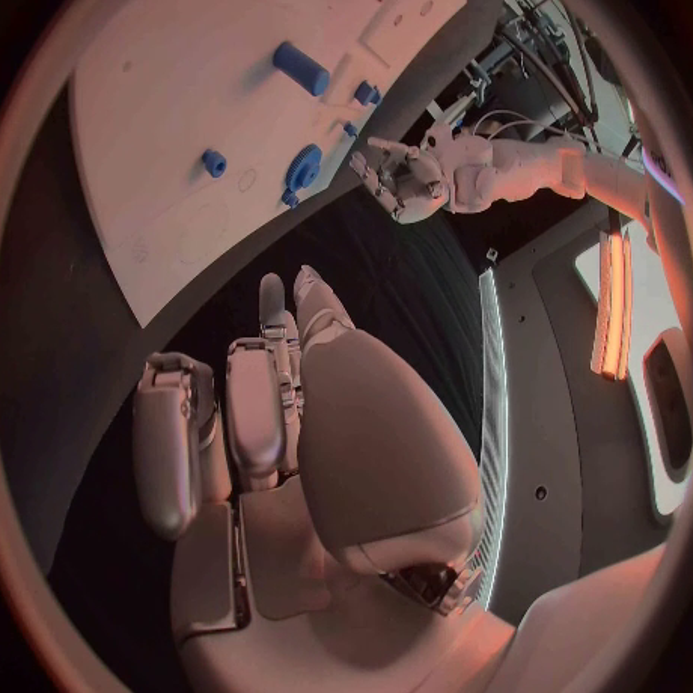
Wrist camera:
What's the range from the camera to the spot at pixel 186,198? 11.6 centimeters
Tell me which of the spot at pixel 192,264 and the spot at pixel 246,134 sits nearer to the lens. the spot at pixel 246,134
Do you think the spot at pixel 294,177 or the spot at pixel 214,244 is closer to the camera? the spot at pixel 214,244
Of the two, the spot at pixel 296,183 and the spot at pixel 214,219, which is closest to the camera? the spot at pixel 214,219
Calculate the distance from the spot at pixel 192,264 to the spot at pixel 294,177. 15.2 centimeters
